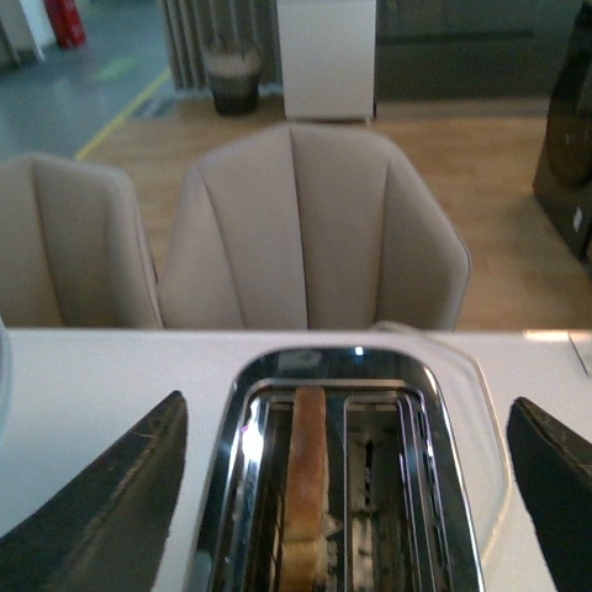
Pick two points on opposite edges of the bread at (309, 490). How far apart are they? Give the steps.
Physical size ≈ 2.1 cm
Edges: (286, 488), (326, 492)
Size in the image = √((326 − 286)² + (492 − 488)²) = 40 px
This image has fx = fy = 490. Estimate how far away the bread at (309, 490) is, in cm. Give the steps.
Distance = focal length × physical size / size in the image = 490 × 2.1 / 40 = 25.7 cm
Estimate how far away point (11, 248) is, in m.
0.816
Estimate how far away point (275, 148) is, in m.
0.802
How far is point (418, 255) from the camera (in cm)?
81.5
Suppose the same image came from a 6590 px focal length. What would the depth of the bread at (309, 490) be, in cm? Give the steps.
Distance = focal length × physical size / size in the image = 6590 × 2.1 / 40 = 346.0 cm
